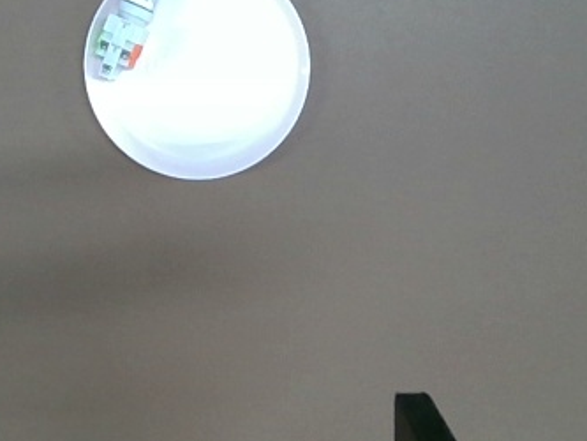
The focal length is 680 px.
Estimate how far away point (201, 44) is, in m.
0.571
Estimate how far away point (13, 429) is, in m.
0.617
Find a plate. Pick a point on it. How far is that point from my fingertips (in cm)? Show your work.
Where the fingertips would meet: pixel (193, 408), depth ≈ 16.4 cm
Plate: pixel (212, 94), depth ≈ 57.6 cm
Ahead = object depth - fingertip depth = 57.6 - 16.4 = 41.2 cm
Right of the fingertips ≈ -1.1 cm
Down from the fingertips ≈ -11.5 cm
Total distance = sqrt(ahead^2 + right^2 + down^2) = sqrt(41.2^2 + (-1.1)^2 + (-11.5)^2) = 42.8 cm
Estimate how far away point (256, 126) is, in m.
0.579
